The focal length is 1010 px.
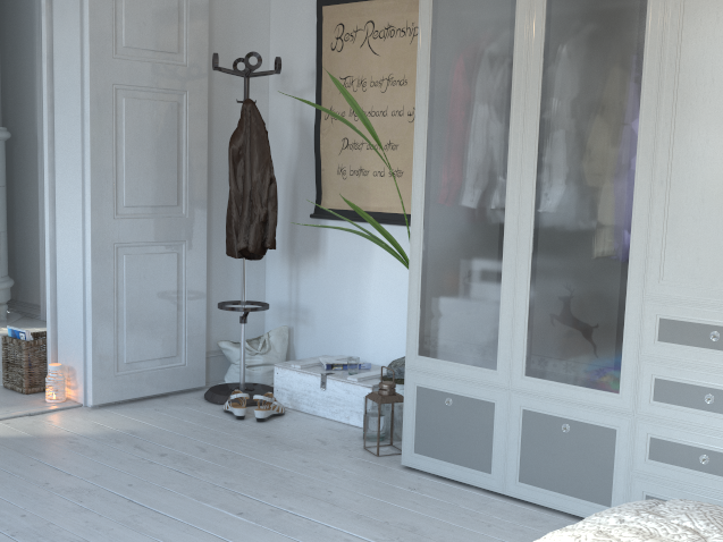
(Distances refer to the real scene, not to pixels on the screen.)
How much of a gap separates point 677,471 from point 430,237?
3358 millimetres

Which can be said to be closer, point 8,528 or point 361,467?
point 8,528

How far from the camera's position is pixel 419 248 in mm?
3759

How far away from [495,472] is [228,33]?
2.72 m

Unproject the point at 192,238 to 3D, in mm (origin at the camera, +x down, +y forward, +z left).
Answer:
(-158, 4963, 833)

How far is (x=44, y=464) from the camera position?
12.4 ft

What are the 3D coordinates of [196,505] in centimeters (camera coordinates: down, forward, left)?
(80, 338, 56)

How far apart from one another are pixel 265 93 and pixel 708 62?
282 centimetres

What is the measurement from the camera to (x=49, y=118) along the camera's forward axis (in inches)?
186

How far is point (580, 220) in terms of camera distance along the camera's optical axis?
19.1 feet

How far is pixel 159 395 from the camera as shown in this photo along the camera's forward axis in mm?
4956

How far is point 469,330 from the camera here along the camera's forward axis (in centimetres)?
597

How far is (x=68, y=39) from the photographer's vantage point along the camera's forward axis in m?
4.58

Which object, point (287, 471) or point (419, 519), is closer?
point (419, 519)

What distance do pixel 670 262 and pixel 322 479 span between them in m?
1.48

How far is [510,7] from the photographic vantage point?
263 inches

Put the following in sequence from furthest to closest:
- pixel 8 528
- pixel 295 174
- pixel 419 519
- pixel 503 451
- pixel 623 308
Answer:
1. pixel 623 308
2. pixel 295 174
3. pixel 503 451
4. pixel 419 519
5. pixel 8 528

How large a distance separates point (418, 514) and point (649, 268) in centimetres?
111

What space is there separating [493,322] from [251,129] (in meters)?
2.23

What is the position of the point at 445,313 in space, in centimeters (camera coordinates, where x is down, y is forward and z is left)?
(27, 636, -53)

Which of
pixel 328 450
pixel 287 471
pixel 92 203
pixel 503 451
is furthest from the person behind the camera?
pixel 92 203

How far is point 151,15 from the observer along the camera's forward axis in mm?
4677

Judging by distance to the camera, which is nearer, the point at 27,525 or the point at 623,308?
the point at 27,525
